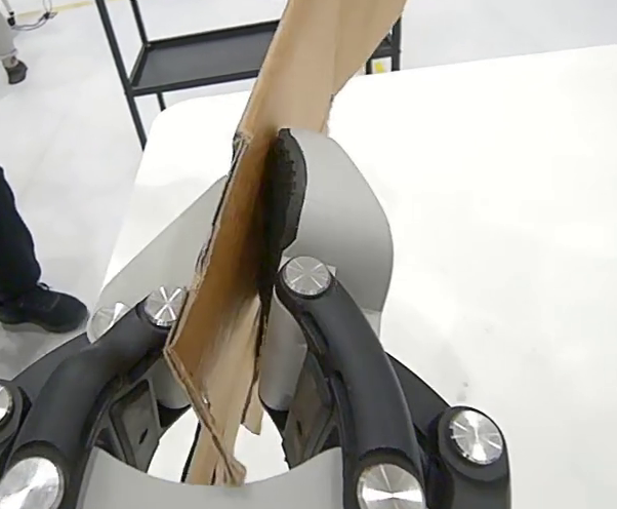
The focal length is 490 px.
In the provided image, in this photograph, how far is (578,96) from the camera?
1.635ft

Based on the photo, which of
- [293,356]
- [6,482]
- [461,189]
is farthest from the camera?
[461,189]

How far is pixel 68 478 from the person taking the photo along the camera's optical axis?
2.44 inches

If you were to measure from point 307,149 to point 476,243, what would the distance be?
0.303 meters

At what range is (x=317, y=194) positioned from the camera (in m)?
0.099

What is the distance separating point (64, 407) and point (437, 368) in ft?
0.913

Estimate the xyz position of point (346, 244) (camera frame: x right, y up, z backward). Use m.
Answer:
(0.006, 0.001, -0.099)

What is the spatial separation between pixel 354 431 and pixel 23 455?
4.4 centimetres

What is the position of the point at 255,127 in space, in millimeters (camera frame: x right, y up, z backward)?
(-12, 25, -99)

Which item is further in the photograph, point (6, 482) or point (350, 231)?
point (350, 231)

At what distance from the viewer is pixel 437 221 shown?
15.83 inches

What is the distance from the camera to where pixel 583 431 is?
293 millimetres

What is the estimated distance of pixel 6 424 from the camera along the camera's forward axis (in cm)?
7.0

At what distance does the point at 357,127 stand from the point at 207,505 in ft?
1.483

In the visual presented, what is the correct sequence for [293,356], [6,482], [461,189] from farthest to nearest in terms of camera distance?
[461,189]
[293,356]
[6,482]

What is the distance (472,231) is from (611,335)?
0.356 ft

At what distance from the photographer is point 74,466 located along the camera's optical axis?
6.4 centimetres

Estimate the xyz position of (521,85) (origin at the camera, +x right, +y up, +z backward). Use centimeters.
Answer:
(21.7, 17.0, -51.8)

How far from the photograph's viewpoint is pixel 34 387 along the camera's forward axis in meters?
0.077

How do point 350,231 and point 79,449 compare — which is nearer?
point 79,449

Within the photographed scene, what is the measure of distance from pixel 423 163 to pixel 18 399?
1.353 feet

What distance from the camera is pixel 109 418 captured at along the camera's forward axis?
7.6 cm

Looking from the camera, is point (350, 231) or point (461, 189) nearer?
point (350, 231)
